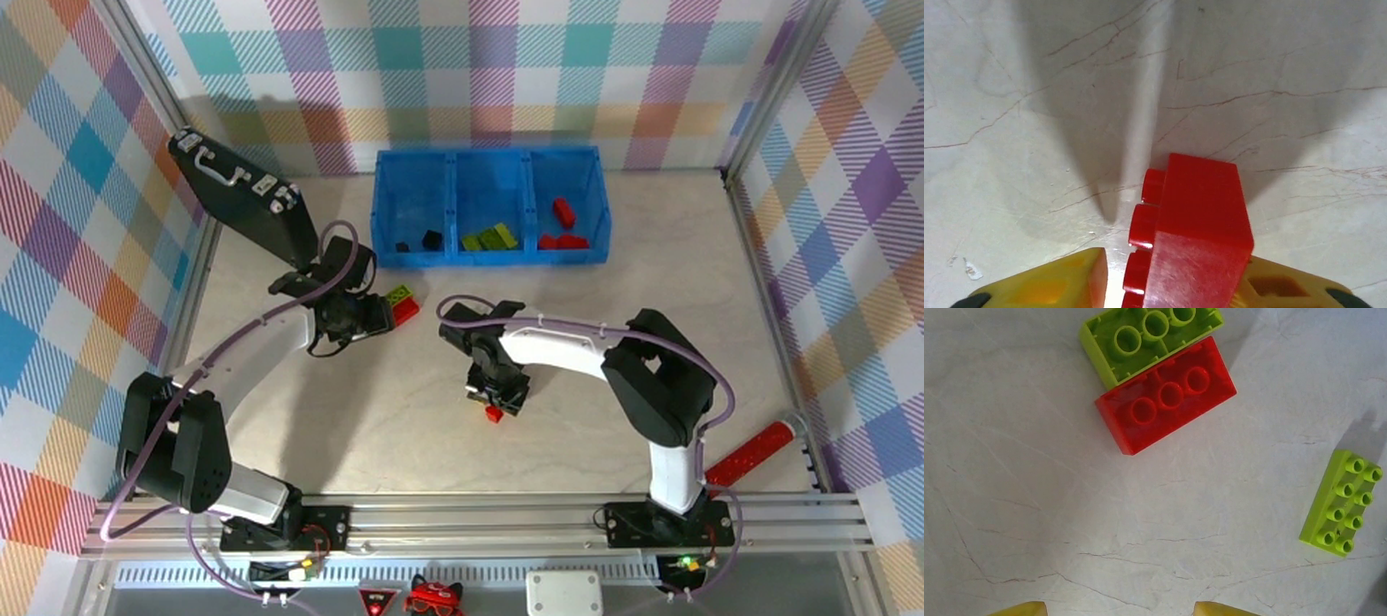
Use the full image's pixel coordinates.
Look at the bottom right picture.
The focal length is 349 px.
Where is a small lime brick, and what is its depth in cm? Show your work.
Location: (1342, 502)
Opposite edges: (1323, 549), (1360, 457)
Size in the image = sqrt((1360 - 1323)**2 + (549 - 457)**2) = 99 px
Real size ~ 6.1 cm
Depth = focal length * real size / size in the image = 349 * 6.1 / 99 = 21.5 cm
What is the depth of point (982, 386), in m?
0.168
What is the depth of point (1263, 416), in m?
0.207
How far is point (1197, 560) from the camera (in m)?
0.208
